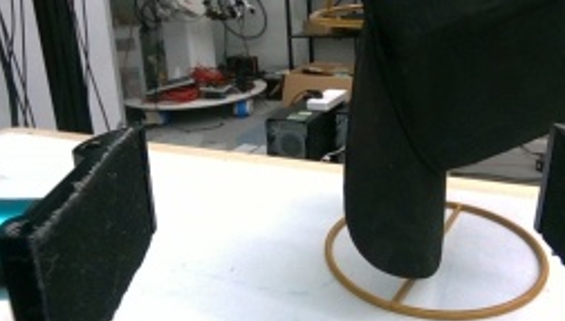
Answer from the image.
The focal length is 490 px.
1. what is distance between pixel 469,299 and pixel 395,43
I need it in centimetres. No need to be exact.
18
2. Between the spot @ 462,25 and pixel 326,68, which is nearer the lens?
spot @ 462,25
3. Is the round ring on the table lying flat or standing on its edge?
The ring is lying flat on the table.
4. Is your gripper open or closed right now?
My gripper is open, with its fingers far apart.
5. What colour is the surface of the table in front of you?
The table surface is white.
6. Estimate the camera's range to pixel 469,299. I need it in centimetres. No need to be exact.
32
